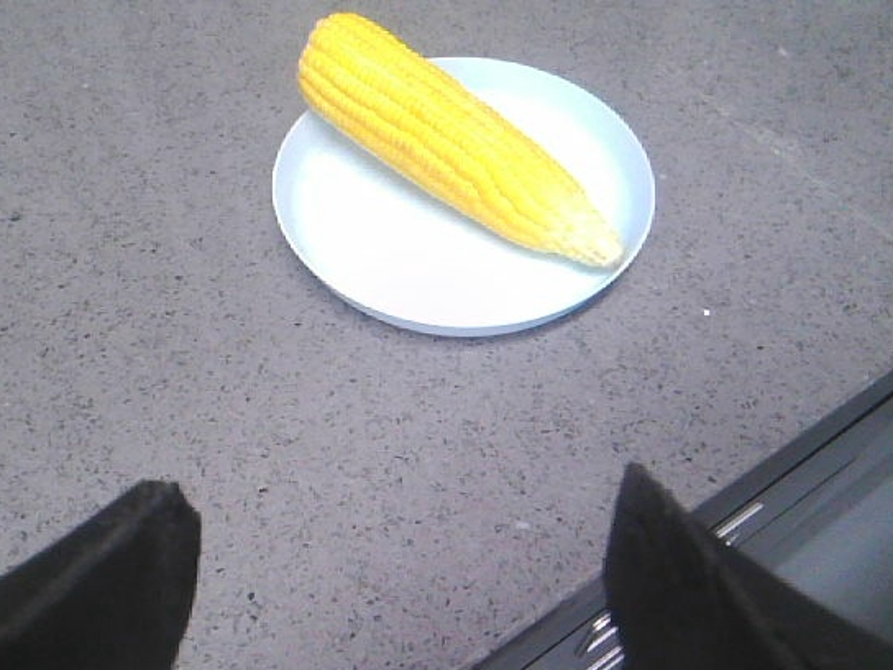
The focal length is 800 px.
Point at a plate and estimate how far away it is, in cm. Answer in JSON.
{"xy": [393, 250], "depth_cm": 38.3}
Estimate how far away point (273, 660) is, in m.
0.281
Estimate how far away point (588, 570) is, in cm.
29.9
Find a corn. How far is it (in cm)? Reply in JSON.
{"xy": [363, 81], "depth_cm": 37.5}
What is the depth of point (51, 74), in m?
0.468
